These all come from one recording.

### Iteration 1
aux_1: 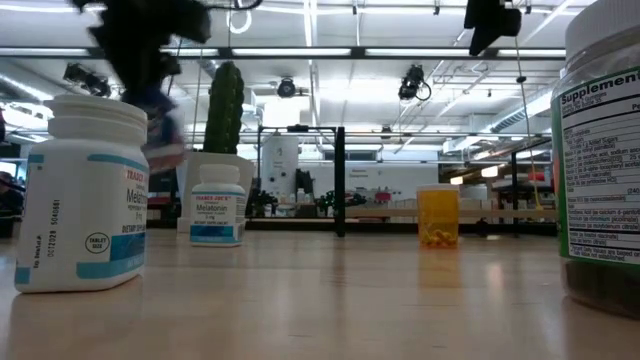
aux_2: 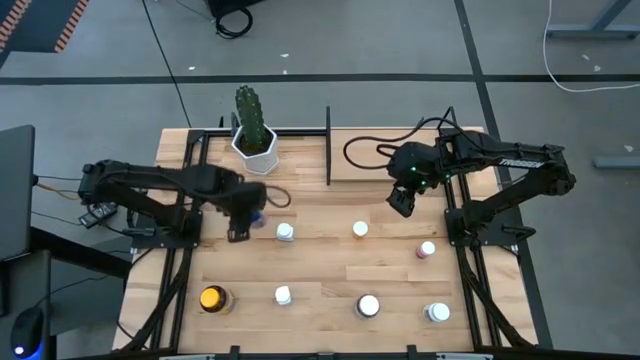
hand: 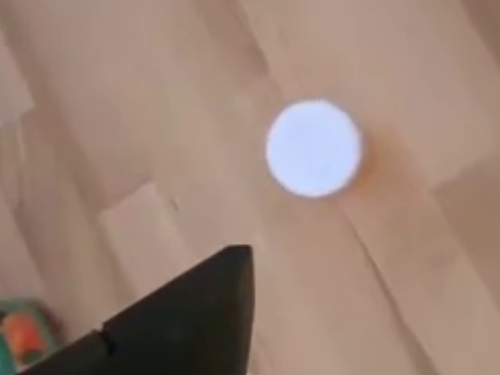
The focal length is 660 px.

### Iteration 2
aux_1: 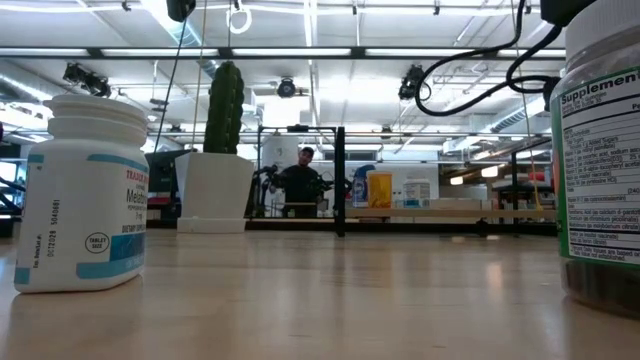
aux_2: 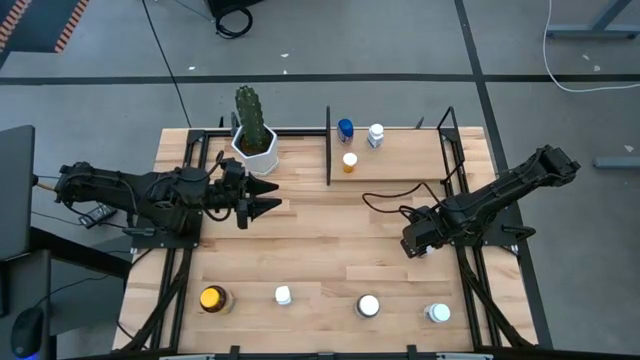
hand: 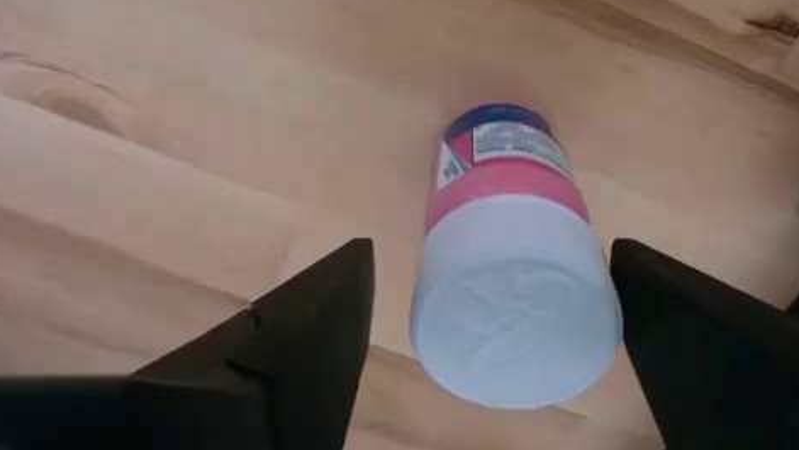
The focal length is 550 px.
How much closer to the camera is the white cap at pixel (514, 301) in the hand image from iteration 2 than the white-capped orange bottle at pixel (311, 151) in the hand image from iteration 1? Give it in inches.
8.3
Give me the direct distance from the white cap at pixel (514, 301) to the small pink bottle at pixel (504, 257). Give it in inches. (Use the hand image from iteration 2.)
0.3
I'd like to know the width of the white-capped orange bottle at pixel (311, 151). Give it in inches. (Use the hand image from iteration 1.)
1.8
